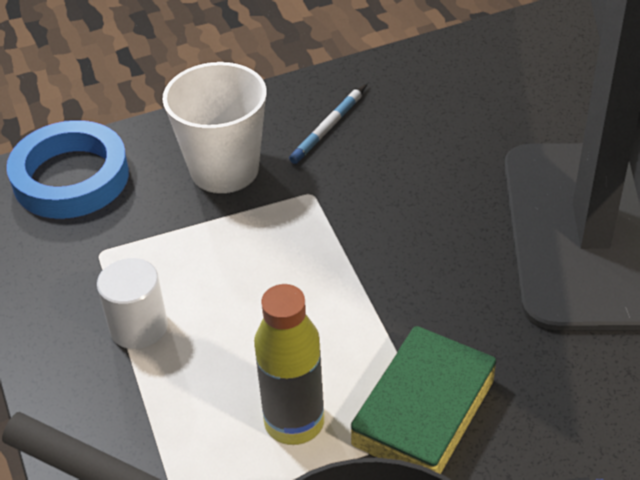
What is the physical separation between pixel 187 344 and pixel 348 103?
0.32 meters

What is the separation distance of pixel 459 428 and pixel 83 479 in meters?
0.28

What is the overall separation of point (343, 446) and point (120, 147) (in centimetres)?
37.8

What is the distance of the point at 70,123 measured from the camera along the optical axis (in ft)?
3.55

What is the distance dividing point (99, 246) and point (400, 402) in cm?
32.2

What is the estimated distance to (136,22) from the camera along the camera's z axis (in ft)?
8.54

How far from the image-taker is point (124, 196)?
41.11 inches

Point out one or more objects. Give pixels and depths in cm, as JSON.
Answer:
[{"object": "bottle", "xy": [289, 367], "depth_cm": 78.0}]

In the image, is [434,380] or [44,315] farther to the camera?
[44,315]

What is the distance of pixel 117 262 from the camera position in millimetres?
905

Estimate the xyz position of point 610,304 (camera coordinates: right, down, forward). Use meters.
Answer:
(0.235, 0.052, 0.920)

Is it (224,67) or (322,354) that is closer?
(322,354)

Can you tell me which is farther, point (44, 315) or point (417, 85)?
point (417, 85)

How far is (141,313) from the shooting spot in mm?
889

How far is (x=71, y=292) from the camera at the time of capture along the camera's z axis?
3.163ft

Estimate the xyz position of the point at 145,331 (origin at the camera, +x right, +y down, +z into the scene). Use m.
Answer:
(-0.139, 0.073, 0.904)

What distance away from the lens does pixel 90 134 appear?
1.07 meters

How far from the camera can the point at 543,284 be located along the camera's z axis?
937 mm
